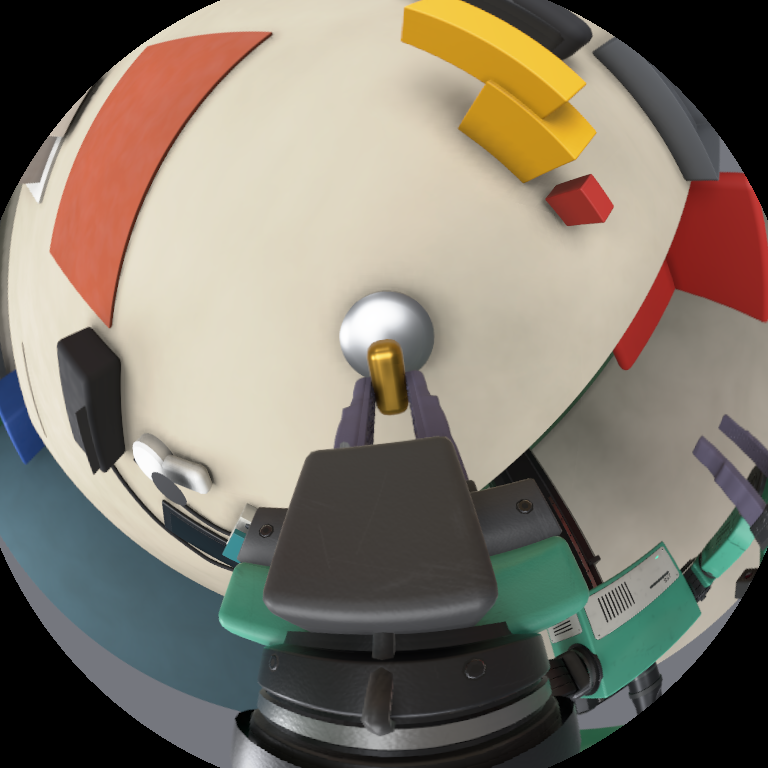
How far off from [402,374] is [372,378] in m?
0.018

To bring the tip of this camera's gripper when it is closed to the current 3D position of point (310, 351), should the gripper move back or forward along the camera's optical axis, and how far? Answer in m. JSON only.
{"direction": "forward", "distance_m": 0.089}

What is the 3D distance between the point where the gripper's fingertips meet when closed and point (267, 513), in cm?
12.0

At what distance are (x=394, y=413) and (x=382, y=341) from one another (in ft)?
0.153

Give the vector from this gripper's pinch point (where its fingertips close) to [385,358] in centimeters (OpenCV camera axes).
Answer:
(-0.3, -1.6, -2.4)

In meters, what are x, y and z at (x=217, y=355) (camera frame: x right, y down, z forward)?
(-0.201, -0.034, 0.256)

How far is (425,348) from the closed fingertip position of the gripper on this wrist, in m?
0.081

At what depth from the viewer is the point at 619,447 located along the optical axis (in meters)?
0.794

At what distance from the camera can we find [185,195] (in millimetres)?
167

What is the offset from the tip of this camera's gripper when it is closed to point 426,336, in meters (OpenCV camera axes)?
(0.035, -0.045, 0.059)

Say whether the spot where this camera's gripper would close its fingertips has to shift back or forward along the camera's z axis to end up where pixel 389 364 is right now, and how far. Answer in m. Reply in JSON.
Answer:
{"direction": "back", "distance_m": 0.023}

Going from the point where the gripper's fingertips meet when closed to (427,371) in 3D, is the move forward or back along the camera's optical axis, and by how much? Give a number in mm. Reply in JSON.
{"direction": "forward", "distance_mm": 100}

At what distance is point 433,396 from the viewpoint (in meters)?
0.128

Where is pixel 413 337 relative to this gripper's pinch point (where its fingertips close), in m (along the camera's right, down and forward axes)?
(0.023, -0.044, 0.059)

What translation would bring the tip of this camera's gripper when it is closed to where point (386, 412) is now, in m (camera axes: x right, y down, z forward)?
(-0.003, 0.017, -0.008)

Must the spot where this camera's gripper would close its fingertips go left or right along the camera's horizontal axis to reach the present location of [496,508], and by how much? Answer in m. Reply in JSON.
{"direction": "right", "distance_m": 0.023}

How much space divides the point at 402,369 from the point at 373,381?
0.019m

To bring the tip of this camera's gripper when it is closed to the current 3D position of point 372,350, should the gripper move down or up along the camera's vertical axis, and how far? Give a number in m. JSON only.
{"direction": "up", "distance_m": 0.020}

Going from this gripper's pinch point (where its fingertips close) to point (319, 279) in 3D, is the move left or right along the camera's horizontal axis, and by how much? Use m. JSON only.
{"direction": "left", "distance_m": 0.067}

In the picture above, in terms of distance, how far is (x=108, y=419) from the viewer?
0.822 feet
